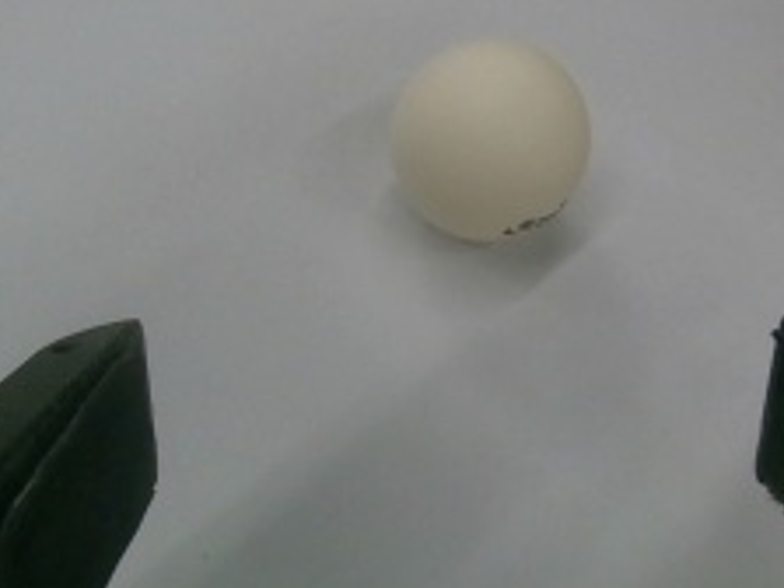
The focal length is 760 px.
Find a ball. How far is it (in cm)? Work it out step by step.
Pixel: (491, 138)
Edges: (392, 165), (586, 116)
Size in pixels = sqrt((586 - 392)^2 + (165 - 116)^2) = 200 px
True size ≈ 3.8 cm
Depth = focal length * true size / size in pixels = 760 * 3.8 / 200 = 14.4 cm
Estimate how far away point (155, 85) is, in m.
0.184
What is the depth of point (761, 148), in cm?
18.7
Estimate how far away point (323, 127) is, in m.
0.181
